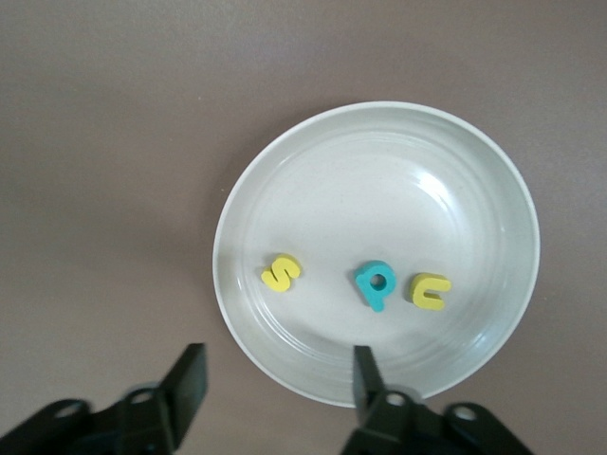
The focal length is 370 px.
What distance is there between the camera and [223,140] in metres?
0.226

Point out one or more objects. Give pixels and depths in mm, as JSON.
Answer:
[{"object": "beige plate", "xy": [378, 191], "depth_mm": 230}]

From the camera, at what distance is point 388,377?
25.5 centimetres

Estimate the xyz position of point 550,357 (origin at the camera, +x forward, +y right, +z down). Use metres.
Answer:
(0.266, 0.179, 0.094)

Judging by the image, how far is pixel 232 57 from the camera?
214mm

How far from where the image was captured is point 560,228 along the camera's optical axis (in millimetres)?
241

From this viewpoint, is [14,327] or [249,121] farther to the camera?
[14,327]

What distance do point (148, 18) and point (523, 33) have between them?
216 mm

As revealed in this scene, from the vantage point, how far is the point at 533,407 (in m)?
0.276

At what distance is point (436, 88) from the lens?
219 mm

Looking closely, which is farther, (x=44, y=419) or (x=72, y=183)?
(x=72, y=183)

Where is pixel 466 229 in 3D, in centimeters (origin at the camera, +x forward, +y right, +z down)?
(23.5, 10.3, 0.1)

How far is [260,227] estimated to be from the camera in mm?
232

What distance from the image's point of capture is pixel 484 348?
24.0cm

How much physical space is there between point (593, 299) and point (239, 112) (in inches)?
10.69

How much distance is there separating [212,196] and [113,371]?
154mm

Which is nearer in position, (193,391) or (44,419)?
(44,419)

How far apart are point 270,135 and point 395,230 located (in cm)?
9.9
